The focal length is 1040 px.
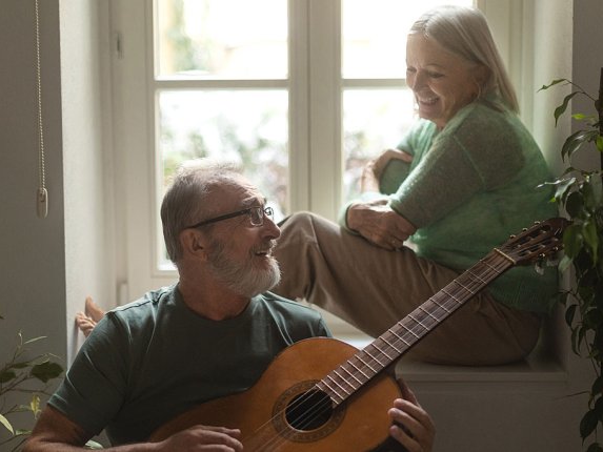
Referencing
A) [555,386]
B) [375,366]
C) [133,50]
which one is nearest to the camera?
[375,366]

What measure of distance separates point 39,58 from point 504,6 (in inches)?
49.9

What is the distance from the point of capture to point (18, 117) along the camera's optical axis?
2.44 metres

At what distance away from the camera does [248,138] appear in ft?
9.72

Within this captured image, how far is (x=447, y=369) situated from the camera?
8.33 ft

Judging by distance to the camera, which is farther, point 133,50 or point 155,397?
point 133,50

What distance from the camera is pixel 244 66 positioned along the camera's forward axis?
295 cm

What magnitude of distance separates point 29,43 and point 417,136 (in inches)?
40.8

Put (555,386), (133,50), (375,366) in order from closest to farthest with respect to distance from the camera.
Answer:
(375,366) < (555,386) < (133,50)

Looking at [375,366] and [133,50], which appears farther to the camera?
[133,50]

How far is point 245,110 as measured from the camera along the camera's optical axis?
116 inches

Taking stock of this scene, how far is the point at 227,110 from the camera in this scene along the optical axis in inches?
117

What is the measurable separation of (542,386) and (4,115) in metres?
1.43

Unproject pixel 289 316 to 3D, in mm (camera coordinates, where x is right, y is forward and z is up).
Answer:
(-24, 2127, -187)

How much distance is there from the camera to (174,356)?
6.59 ft

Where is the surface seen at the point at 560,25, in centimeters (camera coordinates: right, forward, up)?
(63, 251, 49)

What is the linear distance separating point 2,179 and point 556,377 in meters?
1.40

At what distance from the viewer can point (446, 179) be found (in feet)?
8.15

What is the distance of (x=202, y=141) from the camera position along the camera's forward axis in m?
2.98

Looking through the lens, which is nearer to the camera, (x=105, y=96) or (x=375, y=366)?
(x=375, y=366)

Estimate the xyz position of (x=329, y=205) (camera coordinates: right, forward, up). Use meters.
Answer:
(0.08, 2.96, 0.06)

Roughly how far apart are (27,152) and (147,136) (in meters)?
0.54

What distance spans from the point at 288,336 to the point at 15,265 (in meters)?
0.78
